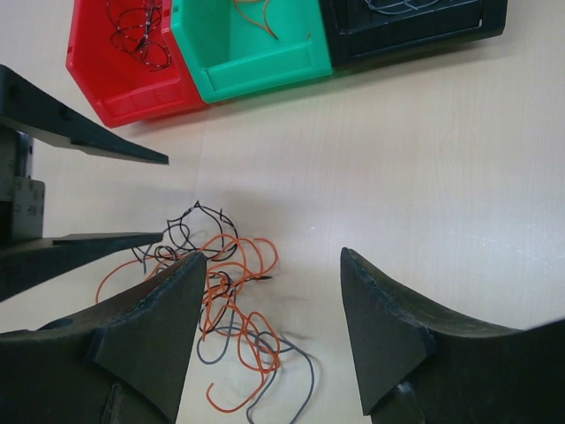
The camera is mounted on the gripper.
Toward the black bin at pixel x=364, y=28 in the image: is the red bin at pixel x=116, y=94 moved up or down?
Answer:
up
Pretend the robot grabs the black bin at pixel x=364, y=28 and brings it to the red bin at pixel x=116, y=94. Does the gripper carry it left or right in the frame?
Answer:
left
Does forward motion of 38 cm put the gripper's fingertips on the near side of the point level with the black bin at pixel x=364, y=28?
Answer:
no
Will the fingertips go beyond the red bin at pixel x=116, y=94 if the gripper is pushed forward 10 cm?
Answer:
no
